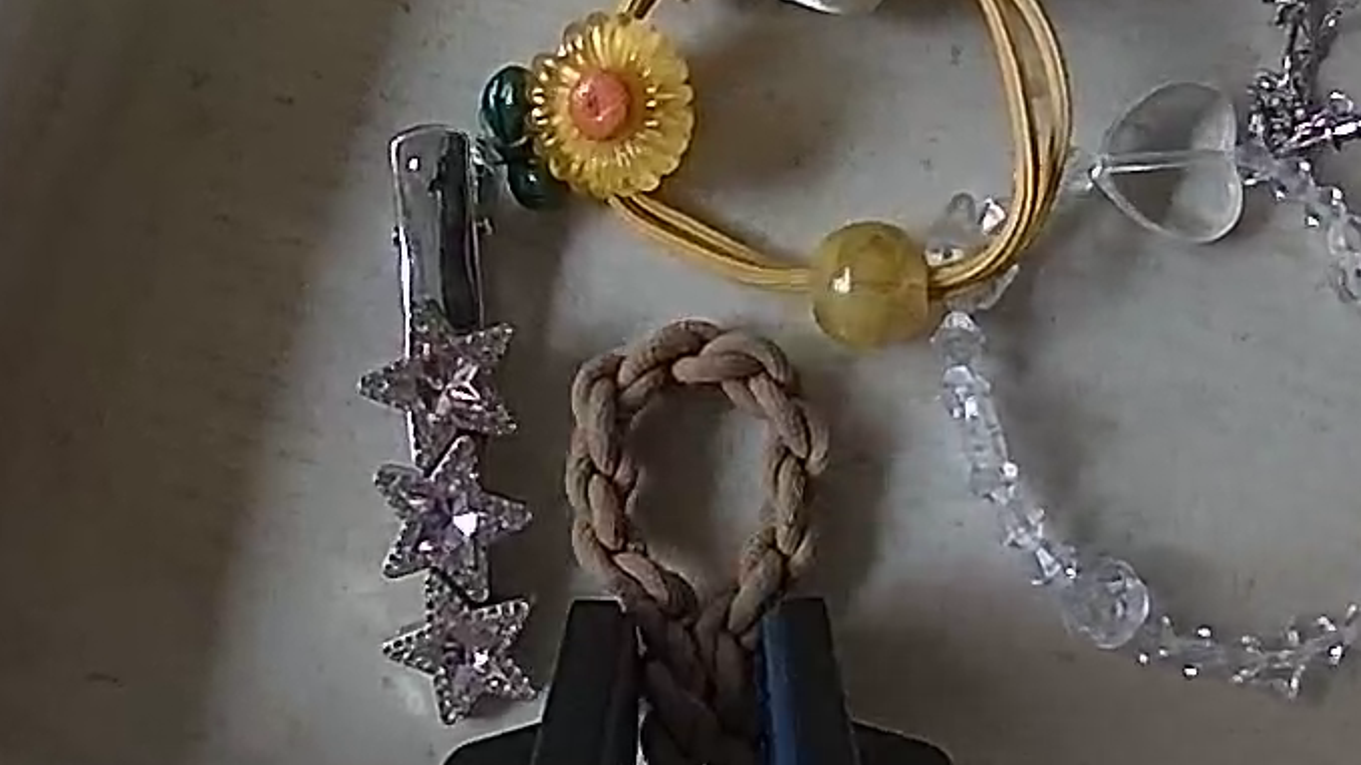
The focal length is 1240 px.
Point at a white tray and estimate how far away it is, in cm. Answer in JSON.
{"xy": [75, 619], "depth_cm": 12.8}
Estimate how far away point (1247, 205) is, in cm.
14.1
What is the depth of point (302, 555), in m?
0.130
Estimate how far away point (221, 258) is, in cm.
13.5
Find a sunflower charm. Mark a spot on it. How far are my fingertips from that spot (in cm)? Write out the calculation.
Where the fingertips would meet: pixel (706, 642), depth ≈ 13.1 cm
Sunflower charm: pixel (611, 95), depth ≈ 12.5 cm
Forward = object depth − fingertip depth = 12.5 − 13.1 = -0.6 cm
Right of the fingertips ≈ -1.0 cm
Down from the fingertips ≈ -5.8 cm
Straight-line distance = √(forward² + right² + down²) = √((-0.6)² + (-1.0)² + (-5.8)²) = 5.9 cm
